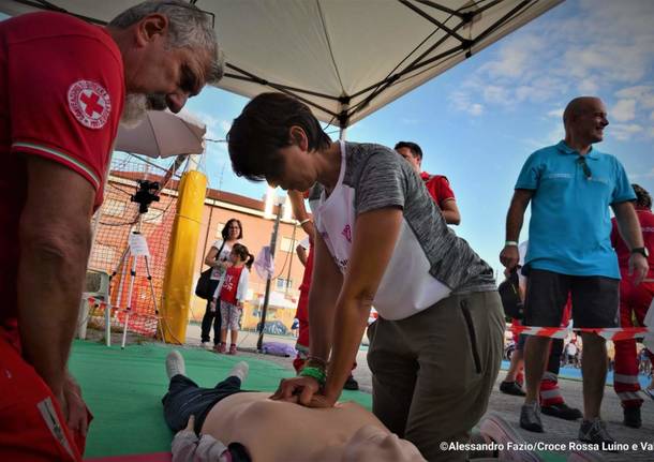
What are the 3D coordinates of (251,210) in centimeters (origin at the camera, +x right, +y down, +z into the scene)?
(-490, -132, 3055)

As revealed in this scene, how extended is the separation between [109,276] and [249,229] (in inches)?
983

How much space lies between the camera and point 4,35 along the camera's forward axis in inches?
33.5

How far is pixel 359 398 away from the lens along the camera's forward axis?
3828mm

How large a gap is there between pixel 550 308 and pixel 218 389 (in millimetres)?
1942

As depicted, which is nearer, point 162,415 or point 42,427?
point 42,427

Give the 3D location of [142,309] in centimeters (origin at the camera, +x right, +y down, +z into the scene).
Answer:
(-326, 138, 830)

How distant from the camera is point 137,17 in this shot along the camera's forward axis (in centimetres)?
116

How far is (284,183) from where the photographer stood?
1.43 meters

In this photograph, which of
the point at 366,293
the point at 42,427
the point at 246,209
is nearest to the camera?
the point at 42,427

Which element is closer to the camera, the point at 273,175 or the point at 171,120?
the point at 273,175

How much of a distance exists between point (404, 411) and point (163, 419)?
1426mm

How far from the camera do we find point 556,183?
2.94 meters

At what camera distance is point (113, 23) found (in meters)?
1.20

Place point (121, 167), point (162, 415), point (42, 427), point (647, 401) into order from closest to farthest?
point (42, 427)
point (162, 415)
point (647, 401)
point (121, 167)

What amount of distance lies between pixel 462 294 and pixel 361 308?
439mm

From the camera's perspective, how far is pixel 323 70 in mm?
5945

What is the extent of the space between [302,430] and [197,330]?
14.5 meters

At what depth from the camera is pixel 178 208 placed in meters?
7.72

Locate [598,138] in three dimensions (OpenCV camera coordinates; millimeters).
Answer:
(1690, -573, 2928)

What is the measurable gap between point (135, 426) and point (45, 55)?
77.0 inches

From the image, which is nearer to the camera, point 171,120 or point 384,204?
point 384,204

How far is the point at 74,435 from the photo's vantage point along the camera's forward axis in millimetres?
1048
